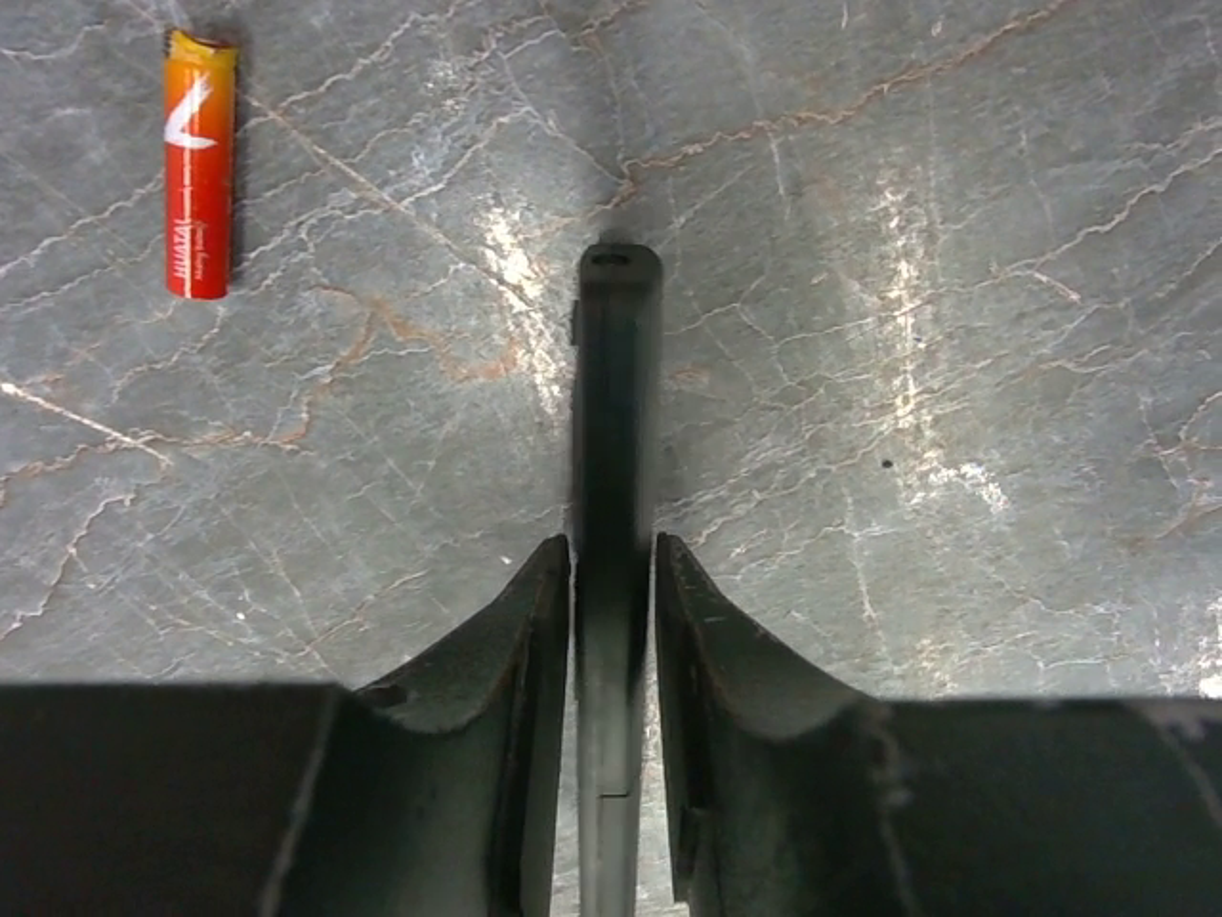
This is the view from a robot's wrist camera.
The distance from the camera to the orange-red battery at <201, 67> is 0.12 meters.
The longest side of the orange-red battery at <201, 67> is approximately 0.04 meters.
